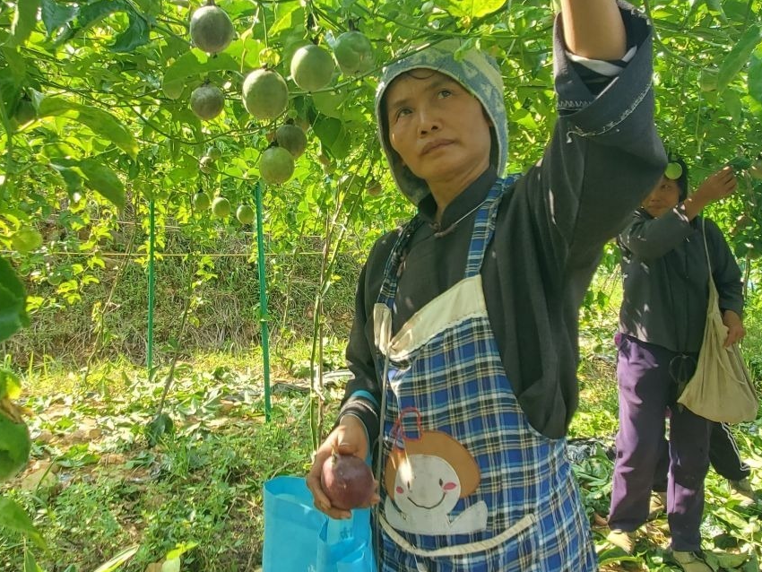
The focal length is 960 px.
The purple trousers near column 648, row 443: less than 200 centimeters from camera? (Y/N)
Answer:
N.
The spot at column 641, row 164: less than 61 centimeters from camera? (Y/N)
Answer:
N.
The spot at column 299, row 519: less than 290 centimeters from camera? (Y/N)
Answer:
Y.
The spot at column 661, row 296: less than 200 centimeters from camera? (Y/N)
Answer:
N.
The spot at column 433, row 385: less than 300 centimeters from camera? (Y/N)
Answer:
Y.
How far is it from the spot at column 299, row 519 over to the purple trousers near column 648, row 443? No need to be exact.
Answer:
2.14 meters.
